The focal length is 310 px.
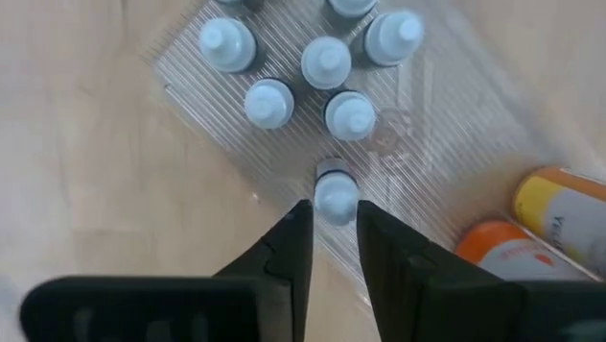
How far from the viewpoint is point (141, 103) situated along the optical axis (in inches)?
5.66

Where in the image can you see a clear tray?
[437,142]

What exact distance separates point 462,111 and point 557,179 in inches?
1.96

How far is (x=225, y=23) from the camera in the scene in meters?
0.097

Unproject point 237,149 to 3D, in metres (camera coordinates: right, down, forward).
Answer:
(-0.031, -0.010, 0.149)

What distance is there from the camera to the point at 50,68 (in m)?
0.140

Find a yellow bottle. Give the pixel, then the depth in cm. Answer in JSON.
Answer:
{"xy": [562, 205], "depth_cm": 12.5}

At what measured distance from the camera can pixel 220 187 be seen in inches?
6.06

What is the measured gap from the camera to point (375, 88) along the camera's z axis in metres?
0.141

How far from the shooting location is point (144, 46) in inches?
5.42

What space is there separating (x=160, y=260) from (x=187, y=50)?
10.7 centimetres

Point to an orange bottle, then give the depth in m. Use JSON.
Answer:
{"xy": [495, 243], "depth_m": 0.137}

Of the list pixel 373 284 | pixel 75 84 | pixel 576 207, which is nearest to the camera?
pixel 373 284

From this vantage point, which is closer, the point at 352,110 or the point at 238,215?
the point at 352,110

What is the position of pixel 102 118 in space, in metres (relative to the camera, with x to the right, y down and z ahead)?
(-0.095, -0.025, 0.146)

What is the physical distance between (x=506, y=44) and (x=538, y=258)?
0.300 ft

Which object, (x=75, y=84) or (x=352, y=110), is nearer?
(x=352, y=110)

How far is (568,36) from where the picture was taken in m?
0.136

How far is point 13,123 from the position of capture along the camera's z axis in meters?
0.147

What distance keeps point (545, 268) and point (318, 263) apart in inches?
3.80
